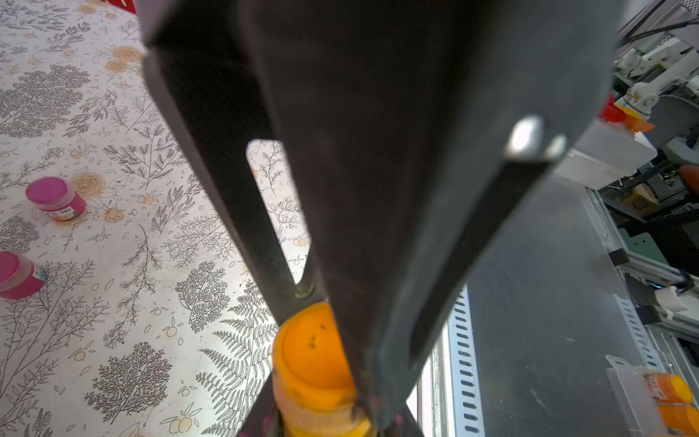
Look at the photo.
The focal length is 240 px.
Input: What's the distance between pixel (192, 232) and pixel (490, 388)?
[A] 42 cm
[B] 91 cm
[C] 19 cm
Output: [A]
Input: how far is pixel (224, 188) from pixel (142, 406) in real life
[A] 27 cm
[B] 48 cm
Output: [A]
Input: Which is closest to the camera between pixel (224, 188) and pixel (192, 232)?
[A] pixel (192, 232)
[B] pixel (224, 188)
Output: [B]
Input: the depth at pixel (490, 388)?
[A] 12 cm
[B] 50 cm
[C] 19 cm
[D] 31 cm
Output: [D]
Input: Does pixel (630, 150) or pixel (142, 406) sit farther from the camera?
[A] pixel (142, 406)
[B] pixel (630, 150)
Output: [B]
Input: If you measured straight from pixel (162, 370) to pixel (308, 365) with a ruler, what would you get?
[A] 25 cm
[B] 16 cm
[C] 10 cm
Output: [A]
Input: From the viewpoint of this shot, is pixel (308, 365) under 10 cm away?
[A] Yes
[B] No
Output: [A]
